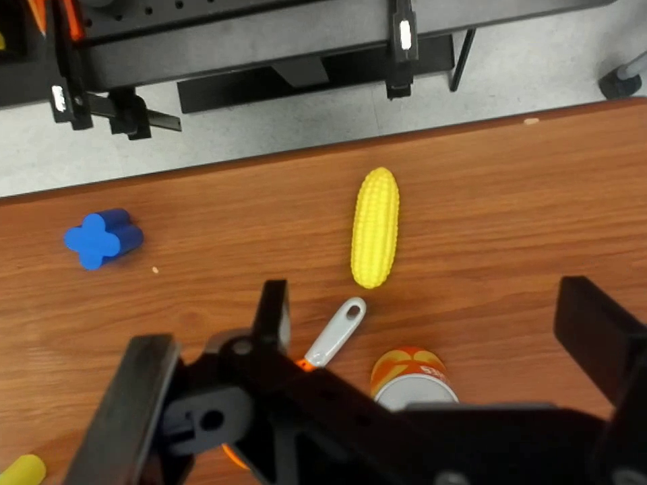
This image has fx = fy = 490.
Could you estimate how far the maize @ column 375, row 228 is from the camera? Answer: 13.9 inches.
Estimate how far from the lens pixel column 513, row 249 is. Answer: 14.8 inches.
Depth to pixel column 501, row 374, please. Answer: 15.6 inches.
Work out how far the maize @ column 375, row 228 is from pixel column 501, row 374. Answer: 6.5 inches.
What distance is pixel column 292, row 143 from the camera at? Answer: 46.2 inches.
Could you check which is nearer to the camera, pixel column 368, row 358 or pixel column 473, row 445? Answer: Pixel column 473, row 445.
Is pixel column 243, row 405 farther from the camera than pixel column 577, row 126? (yes/no) Answer: No.
